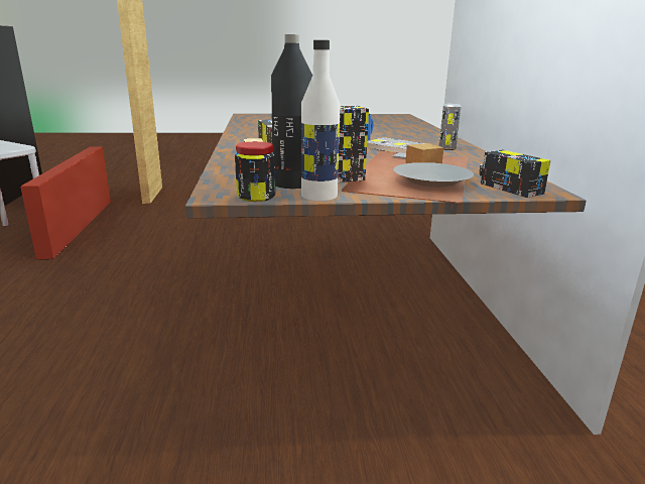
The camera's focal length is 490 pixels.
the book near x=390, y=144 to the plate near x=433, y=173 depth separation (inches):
11.2
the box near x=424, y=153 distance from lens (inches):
49.2
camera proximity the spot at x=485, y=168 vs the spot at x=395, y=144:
spot at x=485, y=168
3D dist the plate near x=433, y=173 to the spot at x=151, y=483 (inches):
38.3
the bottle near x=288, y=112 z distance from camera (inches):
39.8
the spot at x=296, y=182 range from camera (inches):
42.0
